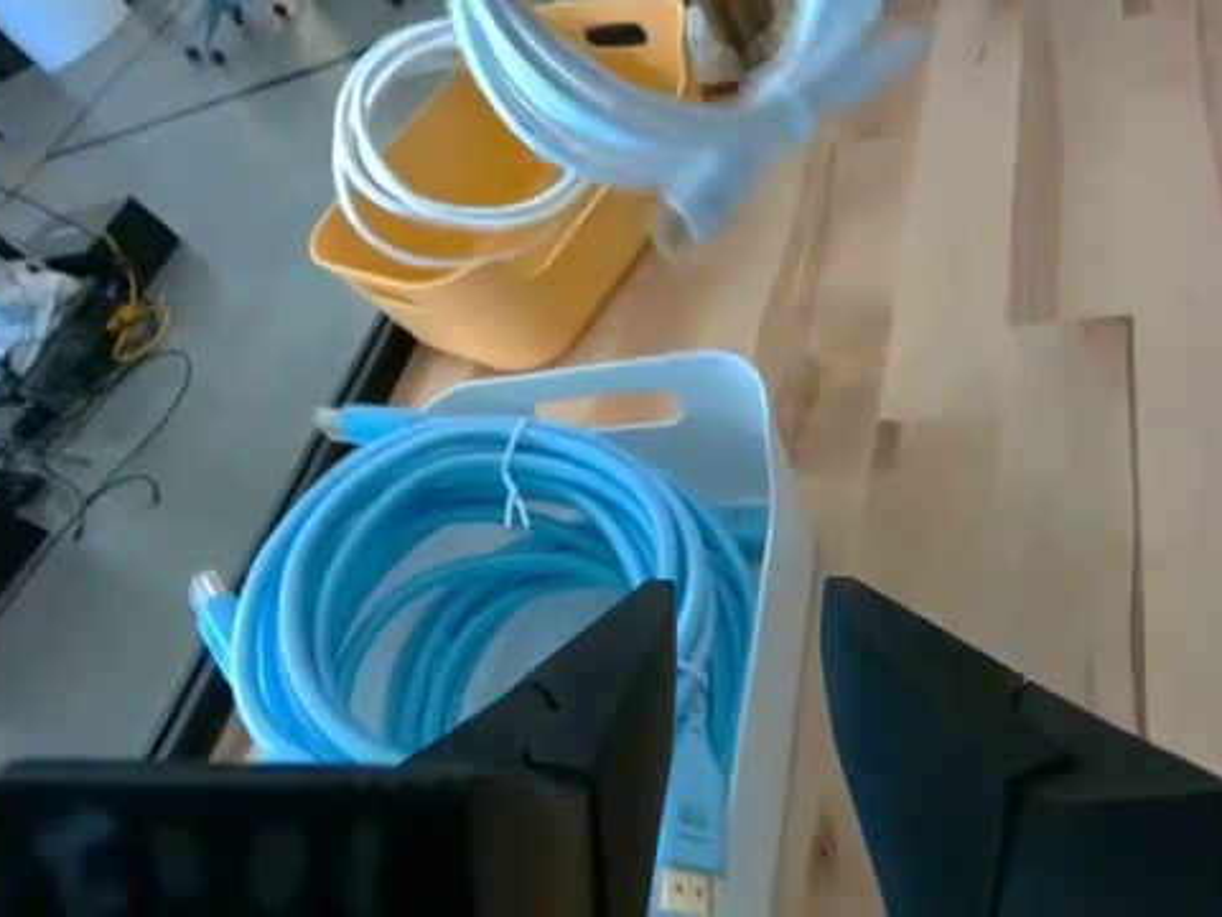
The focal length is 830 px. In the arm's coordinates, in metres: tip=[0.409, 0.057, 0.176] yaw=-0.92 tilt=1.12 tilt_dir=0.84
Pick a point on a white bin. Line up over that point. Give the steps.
White bin: at (716, 447)
Spot straight below the gripper: (931, 915)
Gap right in the picture ≈ -0.036 m
Gap up in the picture ≈ 0.143 m
Picture right, in the arm's axes = (cos(yaw), sin(yaw)) = (cos(-0.92), sin(-0.92)) = (0.606, -0.796)
Picture up, in the arm's axes = (-sin(yaw), cos(yaw)) = (0.796, 0.606)
Move = gap right × picture right + gap up × picture up = -0.036 × (0.606, -0.796) + 0.143 × (0.796, 0.606) = (0.092, 0.115) m
Goal = tip + move = (0.409, 0.057) + (0.092, 0.115) = (0.501, 0.172) m
Length of the move = √(0.092² + 0.115²) = 0.147 m
Already lined up (within 0.02 m)? 0.147 ≥ 0.02, so no
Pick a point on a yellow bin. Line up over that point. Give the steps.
Yellow bin: at (500, 309)
Spot straight below the gripper: (931, 915)
Gap right in the picture ≈ -0.132 m
Gap up in the picture ≈ 0.251 m
Picture right, in the arm's axes = (cos(yaw), sin(yaw)) = (cos(-0.92), sin(-0.92)) = (0.606, -0.796)
Picture up, in the arm's axes = (-sin(yaw), cos(yaw)) = (0.796, 0.606)
Move = gap right × picture right + gap up × picture up = -0.132 × (0.606, -0.796) + 0.251 × (0.796, 0.606) = (0.120, 0.257) m
Goal = tip + move = (0.409, 0.057) + (0.120, 0.257) = (0.529, 0.314) m
Length of the move = √(0.120² + 0.257²) = 0.284 m
Already lined up (within 0.02 m)? 0.284 ≥ 0.02, so no
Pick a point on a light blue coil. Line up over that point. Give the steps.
Light blue coil: at (434, 472)
Spot straight below the gripper: (931, 915)
Gap right in the picture ≈ -0.116 m
Gap up in the picture ≈ 0.117 m
Picture right, in the arm's axes = (cos(yaw), sin(yaw)) = (cos(-0.92), sin(-0.92)) = (0.606, -0.796)
Picture up, in the arm's axes = (-sin(yaw), cos(yaw)) = (0.796, 0.606)
Move = gap right × picture right + gap up × picture up = -0.116 × (0.606, -0.796) + 0.117 × (0.796, 0.606) = (0.023, 0.163) m
Goal = tip + move = (0.409, 0.057) + (0.023, 0.163) = (0.432, 0.220) m
Length of the move = √(0.023² + 0.163²) = 0.165 m
Already lined up (within 0.02 m)? 0.165 ≥ 0.02, so no
